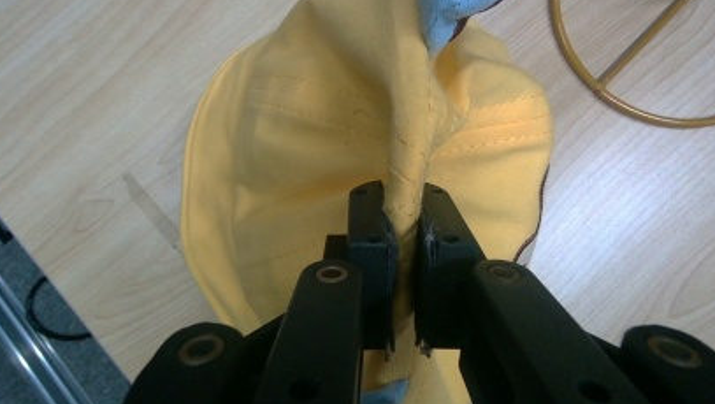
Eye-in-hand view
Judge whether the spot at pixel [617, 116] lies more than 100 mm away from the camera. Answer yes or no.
Yes
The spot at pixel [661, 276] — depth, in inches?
8.9 in
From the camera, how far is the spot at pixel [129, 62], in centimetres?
24.9 cm
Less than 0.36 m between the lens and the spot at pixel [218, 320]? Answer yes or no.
Yes
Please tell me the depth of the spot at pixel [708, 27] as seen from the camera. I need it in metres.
0.232 m
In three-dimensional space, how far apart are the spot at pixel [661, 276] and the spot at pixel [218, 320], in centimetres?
27.2 cm
